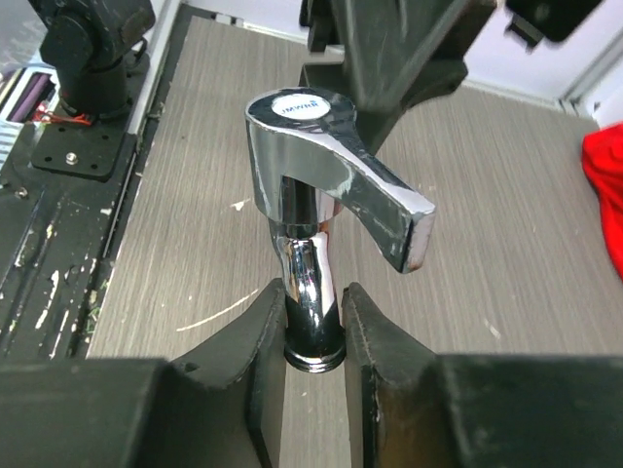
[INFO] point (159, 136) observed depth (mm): 462
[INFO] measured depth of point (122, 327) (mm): 341
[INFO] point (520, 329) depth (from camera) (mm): 440
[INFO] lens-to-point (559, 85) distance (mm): 785
